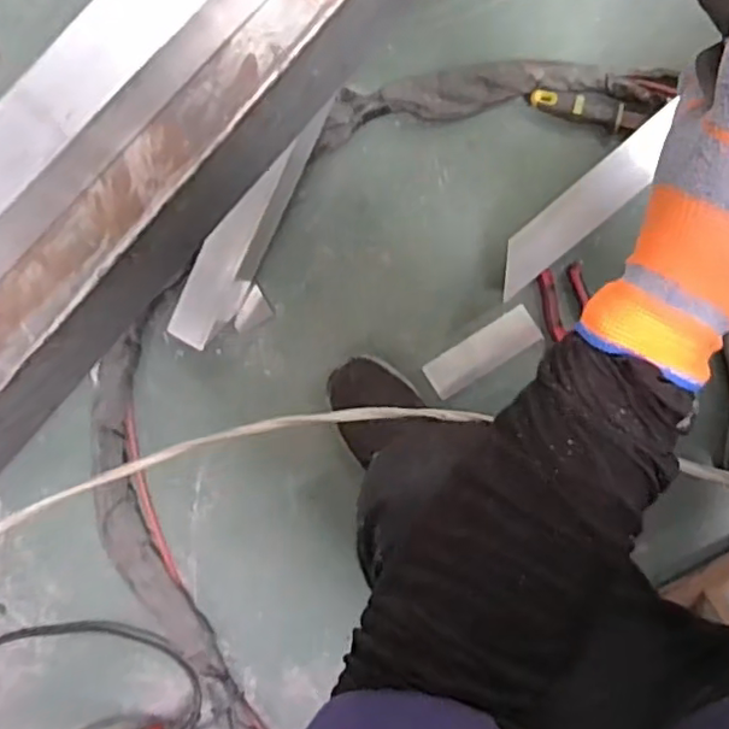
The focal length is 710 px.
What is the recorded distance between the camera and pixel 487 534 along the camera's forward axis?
0.312m

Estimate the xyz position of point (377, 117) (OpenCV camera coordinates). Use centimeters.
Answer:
(2.5, -30.3, 86.6)

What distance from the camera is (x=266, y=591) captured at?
0.923m

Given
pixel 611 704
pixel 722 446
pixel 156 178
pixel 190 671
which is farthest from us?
pixel 190 671

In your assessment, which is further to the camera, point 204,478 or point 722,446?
point 204,478

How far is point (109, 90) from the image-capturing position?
47.6 cm

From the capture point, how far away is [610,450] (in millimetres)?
298

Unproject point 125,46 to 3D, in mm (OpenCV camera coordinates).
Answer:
(-143, -201, 473)

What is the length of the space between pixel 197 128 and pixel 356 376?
1.281ft

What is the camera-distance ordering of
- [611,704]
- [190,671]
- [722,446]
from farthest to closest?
[190,671] → [722,446] → [611,704]

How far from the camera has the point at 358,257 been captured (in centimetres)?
89.7

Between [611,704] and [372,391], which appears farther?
[372,391]

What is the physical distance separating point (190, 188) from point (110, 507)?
516 millimetres

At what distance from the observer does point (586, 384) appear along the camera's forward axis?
29.7 cm

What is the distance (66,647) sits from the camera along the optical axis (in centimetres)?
98.9

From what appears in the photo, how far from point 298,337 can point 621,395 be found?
647 millimetres

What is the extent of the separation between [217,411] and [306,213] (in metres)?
0.265

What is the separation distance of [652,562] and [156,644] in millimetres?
632

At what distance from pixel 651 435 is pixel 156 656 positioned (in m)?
0.814

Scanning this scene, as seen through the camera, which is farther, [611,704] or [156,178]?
[156,178]

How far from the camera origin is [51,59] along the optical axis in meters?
0.473

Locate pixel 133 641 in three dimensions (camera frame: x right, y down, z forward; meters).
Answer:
(-0.279, 0.351, 1.000)

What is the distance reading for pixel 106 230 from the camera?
0.537 m
